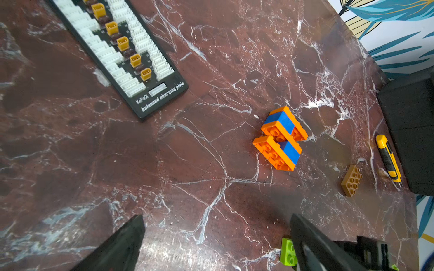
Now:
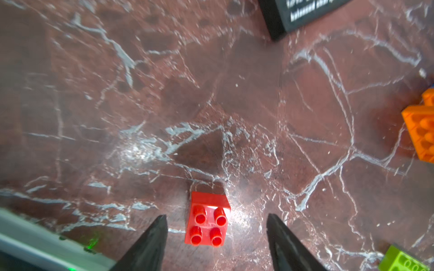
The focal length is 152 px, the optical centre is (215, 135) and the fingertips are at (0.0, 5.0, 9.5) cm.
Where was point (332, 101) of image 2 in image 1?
[201, 150]
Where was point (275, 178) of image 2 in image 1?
[170, 224]
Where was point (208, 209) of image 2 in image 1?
out of view
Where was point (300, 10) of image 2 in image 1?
[147, 103]
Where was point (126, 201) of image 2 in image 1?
out of view
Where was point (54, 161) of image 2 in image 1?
out of view
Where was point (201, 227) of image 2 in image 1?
out of view
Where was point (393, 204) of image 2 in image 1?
[271, 206]
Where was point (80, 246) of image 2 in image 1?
out of view
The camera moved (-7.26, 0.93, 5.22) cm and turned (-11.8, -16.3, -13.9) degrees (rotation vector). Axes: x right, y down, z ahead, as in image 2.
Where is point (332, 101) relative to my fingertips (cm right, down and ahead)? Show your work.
In image 1: (201, 150)
Lens distortion: small
With the camera's turn undone = (201, 150) rotated by (11.8, 16.3, 13.9) degrees = (245, 120)
Shift in x = 245 − 332 = -87 px
Pixels from centre = 245 − 215 = 30 px
Depth = (focal length × move right − pixels from centre × move ahead) ÷ shift = (152 × (-7.26) − 30 × 5.22) ÷ (-87) = (-1103.52 − 156.6) ÷ (-87) = -1260.12 ÷ (-87) = 14.5 cm
Right of the camera ≈ 11.1 cm
Down from the camera ≈ -3.0 cm
From the fingertips = (right, down, depth) − fingertips = (11.1, -3.0, 14.5) − (0.0, 5.0, 9.5) = (11.1, -8.0, 5.0) cm
Between the fingers? no
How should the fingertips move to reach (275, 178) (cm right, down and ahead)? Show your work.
In image 1: (170, 224)
Lens distortion: small
With the camera's turn undone = (170, 224) rotated by (11.8, 16.3, 13.9) degrees = (202, 176)
Shift in x = 202 − 275 = -73 px
Pixels from centre = 202 − 215 = -13 px
Depth = (focal length × move right − pixels from centre × move ahead) ÷ shift = (152 × (-7.26) − (-13) × 5.22) ÷ (-73) = (-1103.52 − (-67.86)) ÷ (-73) = -1035.66 ÷ (-73) = 14.2 cm
Right of the camera ≈ 5.5 cm
Down from the camera ≈ 3.8 cm
From the fingertips = (right, down, depth) − fingertips = (5.5, 3.8, 14.2) − (0.0, 5.0, 9.5) = (5.5, -1.2, 4.7) cm
Between the fingers? no
